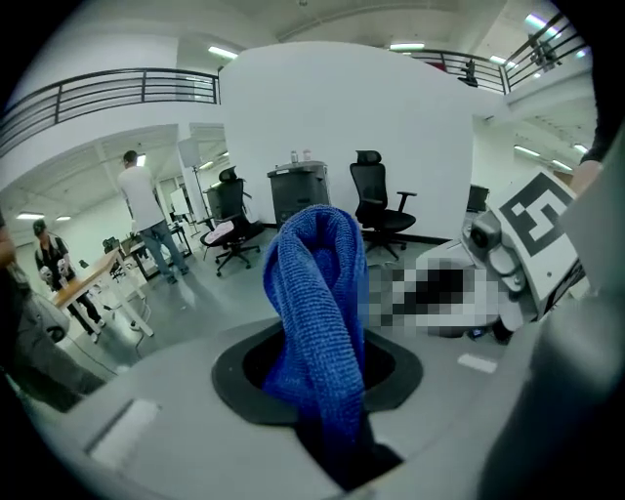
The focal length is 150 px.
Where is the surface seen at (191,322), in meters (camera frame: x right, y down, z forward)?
(-1.097, 0.694, 0.990)

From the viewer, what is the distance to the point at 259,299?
4.049ft

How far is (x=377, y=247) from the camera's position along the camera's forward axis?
171.5 centimetres

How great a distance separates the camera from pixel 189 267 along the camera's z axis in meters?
1.839

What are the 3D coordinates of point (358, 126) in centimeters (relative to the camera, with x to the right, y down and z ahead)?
(52.6, -143.0, 144.9)

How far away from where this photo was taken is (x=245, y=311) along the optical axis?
1118 millimetres

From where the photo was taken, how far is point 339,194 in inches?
77.14

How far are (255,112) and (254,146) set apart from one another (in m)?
0.593

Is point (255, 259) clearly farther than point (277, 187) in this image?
Yes

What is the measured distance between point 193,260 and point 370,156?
2.976 meters

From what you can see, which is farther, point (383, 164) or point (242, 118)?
point (242, 118)

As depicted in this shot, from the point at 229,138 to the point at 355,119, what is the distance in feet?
7.888

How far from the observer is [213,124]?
211.4cm

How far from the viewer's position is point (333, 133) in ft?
5.257

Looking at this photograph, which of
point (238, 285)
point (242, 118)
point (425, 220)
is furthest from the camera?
point (242, 118)

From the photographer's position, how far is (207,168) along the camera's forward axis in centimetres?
521.2

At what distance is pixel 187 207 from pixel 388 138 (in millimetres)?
5600

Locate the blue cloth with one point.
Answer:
(317,303)
